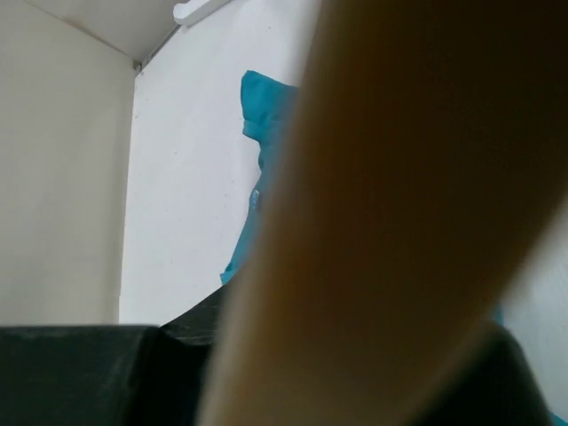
Camera-to-t-shirt near (x=263, y=106) range (inches)? Round it. Answer in a sentence.
In this image, the depth of the t-shirt near (x=263, y=106) is roughly 13 inches.
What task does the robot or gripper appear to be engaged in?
Apparently manipulating a teal fabric item.
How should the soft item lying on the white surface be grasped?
Gently, by an exposed edge.
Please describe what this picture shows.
A large, blurred brown and tan object close to the camera obscures much of a teal fabric item on a white surface, with dark gripper parts along the bottom and a pale wall or panel at the left.
